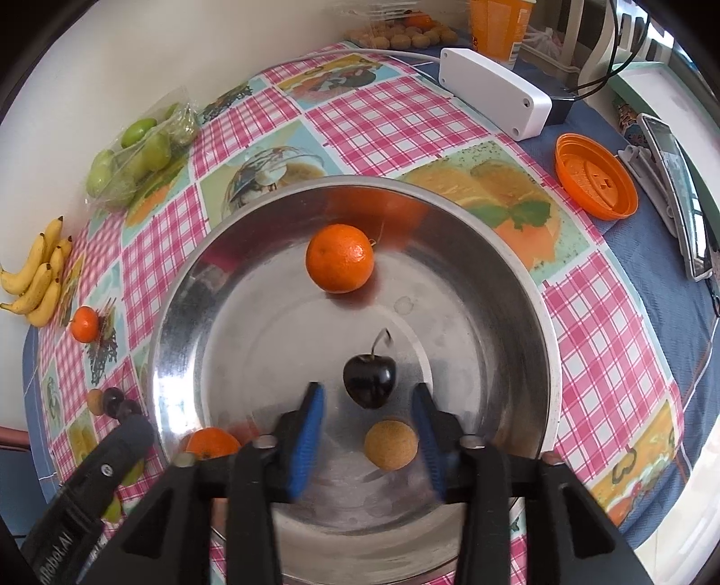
Question: Suppose the lens faces south horizontally: is the steel bowl at (246, 330) more to the west or east of the image centre?
Answer: east

Question: Would the dark cherry at (368, 374) have a bigger row number than the small orange fruit at (338, 257) in an image array where row 0 is the top?
Answer: yes

